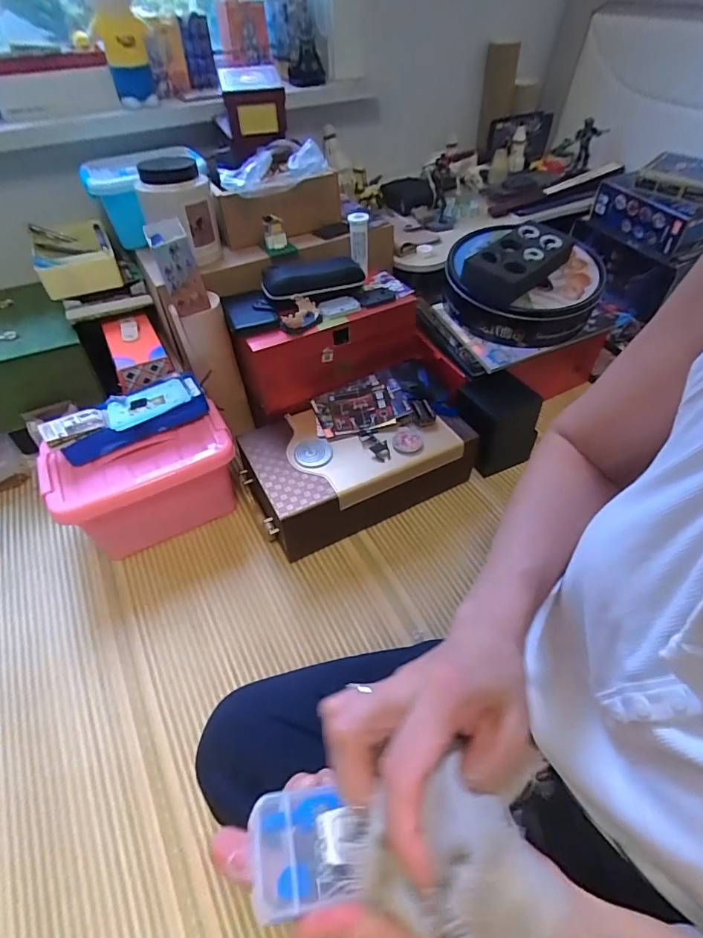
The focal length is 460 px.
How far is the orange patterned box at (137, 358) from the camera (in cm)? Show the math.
Opposite edges: (128, 316), (149, 384)
Actual size ≈ 12.0 cm
Size in the image = √((149 − 128)² + (384 − 316)²) = 71 px
Depth = focal length × actual size / size in the image = 460 × 12.0 / 71 = 77.7 cm
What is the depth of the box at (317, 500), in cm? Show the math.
Opposite edges: (263, 523), (470, 429)
Actual size ≈ 38.3 cm
Size in the image = √((470 − 263)² + (523 − 429)²) = 227 px
Depth = focal length × actual size / size in the image = 460 × 38.3 / 227 = 77.6 cm
